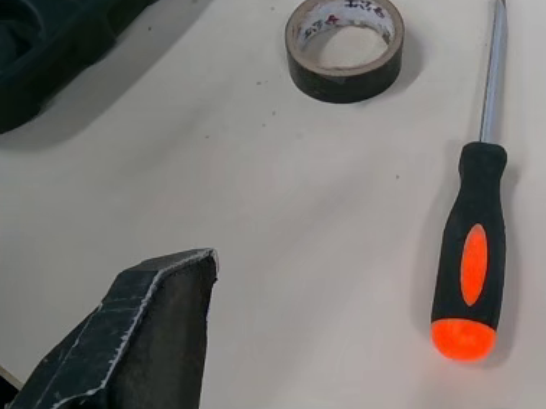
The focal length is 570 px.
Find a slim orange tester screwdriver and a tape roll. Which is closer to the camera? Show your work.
Slim orange tester screwdriver: at (470, 272), depth ≈ 19.9 cm
Tape roll: at (336, 9), depth ≈ 25.8 cm
Compare the depths: 19.9 < 25.8
Answer: slim orange tester screwdriver
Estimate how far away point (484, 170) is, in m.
0.219
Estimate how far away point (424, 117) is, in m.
0.244
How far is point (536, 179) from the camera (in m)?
0.225
